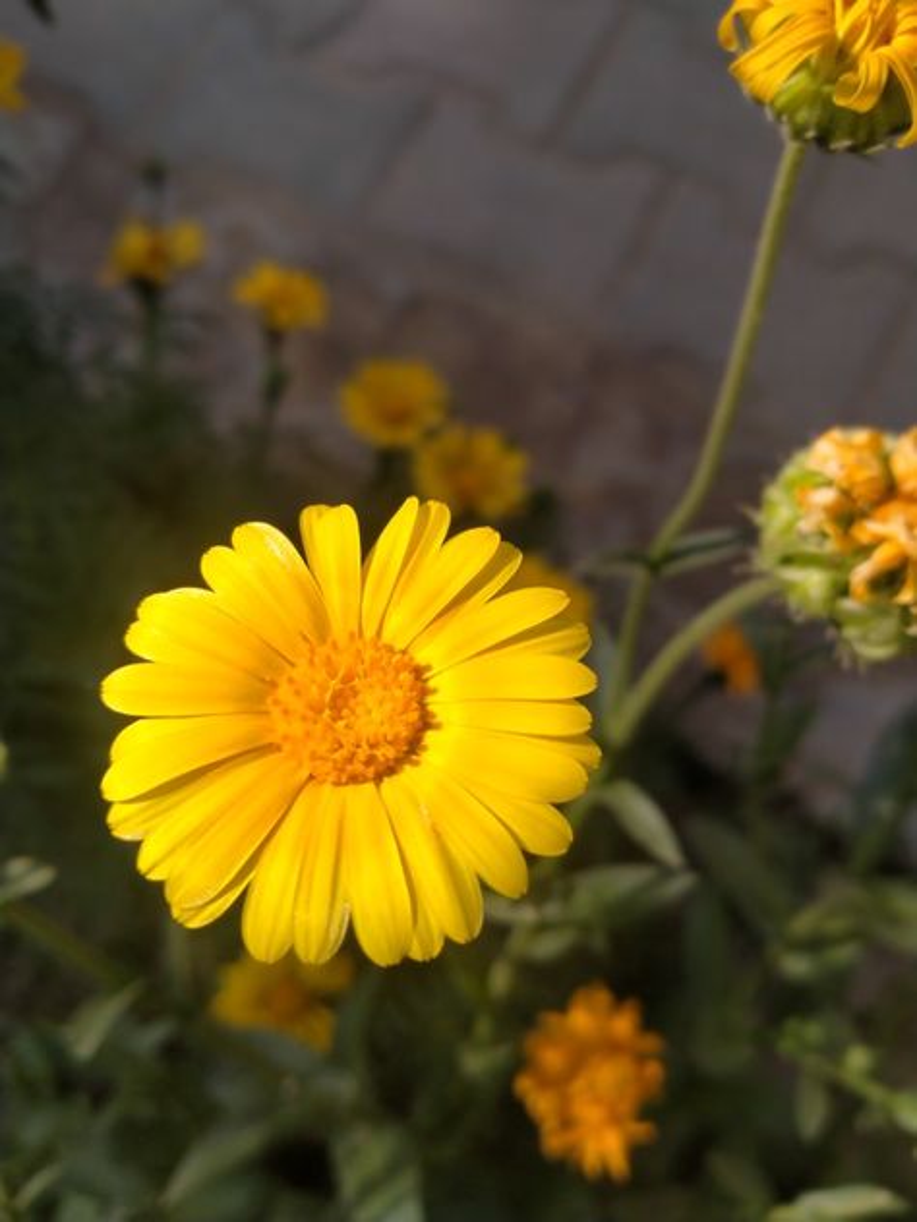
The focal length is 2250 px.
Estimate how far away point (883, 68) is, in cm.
26.1
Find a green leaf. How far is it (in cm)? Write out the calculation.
Location: (217, 1159)
Opposite edges: (161, 1197), (277, 1120)
Size in the image = sqrt((277 - 161)**2 + (1197 - 1120)**2) = 139 px
True size ~ 2.1 cm
Depth = focal length * true size / size in the image = 2250 * 2.1 / 139 = 34.0 cm
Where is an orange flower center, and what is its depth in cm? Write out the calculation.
Location: (351, 710)
Opposite edges: (271, 716), (426, 702)
Size in the image = sqrt((426 - 271)**2 + (716 - 702)**2) = 156 px
True size ~ 1.9 cm
Depth = focal length * true size / size in the image = 2250 * 1.9 / 156 = 27.4 cm
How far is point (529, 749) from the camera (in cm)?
26.1
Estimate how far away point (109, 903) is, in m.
0.45
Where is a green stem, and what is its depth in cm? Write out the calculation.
Location: (718, 412)
Opposite edges: (614, 706), (803, 145)
Size in the image = sqrt((803 - 614)**2 + (706 - 145)**2) = 592 px
True size ~ 7.7 cm
Depth = focal length * true size / size in the image = 2250 * 7.7 / 592 = 29.3 cm
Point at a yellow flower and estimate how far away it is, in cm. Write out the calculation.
Location: (351, 733)
Opposite edges: (111, 814), (587, 648)
Size in the image = sqrt((587 - 111)**2 + (814 - 648)**2) = 504 px
True size ~ 6.0 cm
Depth = focal length * true size / size in the image = 2250 * 6.0 / 504 = 26.8 cm
